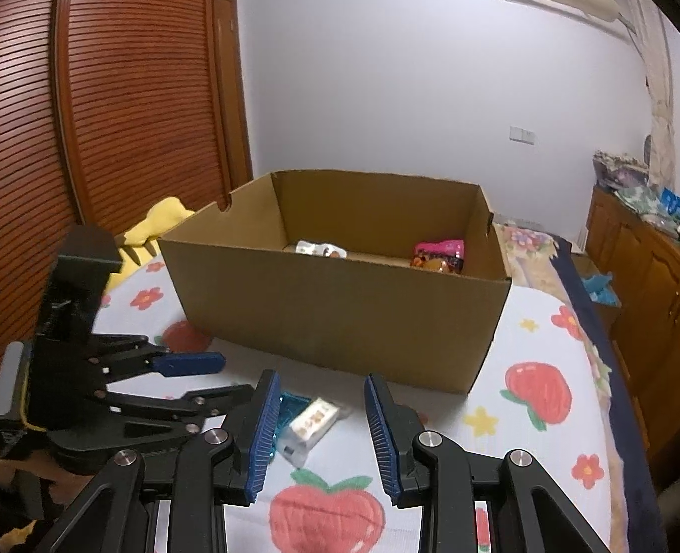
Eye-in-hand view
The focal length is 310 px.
* **distance from the pink snack bag seen at (440,256) to the blue packet seen at (291,406):** 0.258 m.
* **3D dist the spot at pixel (557,167) to the box seen at (340,313):** 2.084 m.
* **which farther the spot at pixel (298,374) vs the slatted wardrobe seen at (80,144):** The slatted wardrobe seen at (80,144).
* **the spot at pixel (127,461)/the box seen at (340,313) farther from lens:** The box seen at (340,313).
* **the blue packet seen at (291,406) camera range:** 0.239 m.
* **further back: the spot at pixel (217,300) or the pink snack bag seen at (440,256):** The pink snack bag seen at (440,256).
